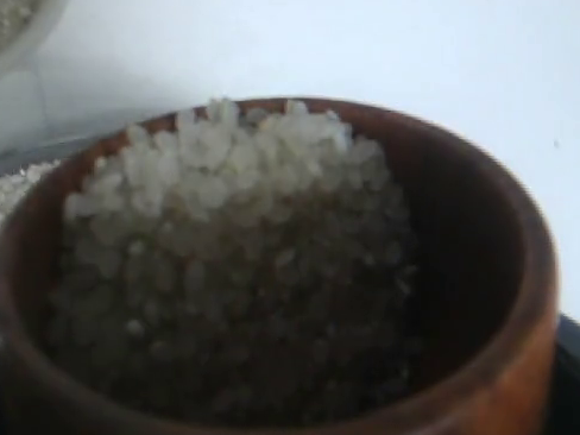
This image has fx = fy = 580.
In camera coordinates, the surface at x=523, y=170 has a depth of 0.333 meters.
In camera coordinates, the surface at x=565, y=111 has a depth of 0.348 meters.
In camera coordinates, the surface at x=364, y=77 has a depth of 0.294 meters.
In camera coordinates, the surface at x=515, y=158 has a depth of 0.331 meters.
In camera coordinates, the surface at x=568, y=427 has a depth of 0.083 meters.
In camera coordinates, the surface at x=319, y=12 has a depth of 0.286 meters.
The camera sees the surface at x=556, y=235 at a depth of 0.341 meters.
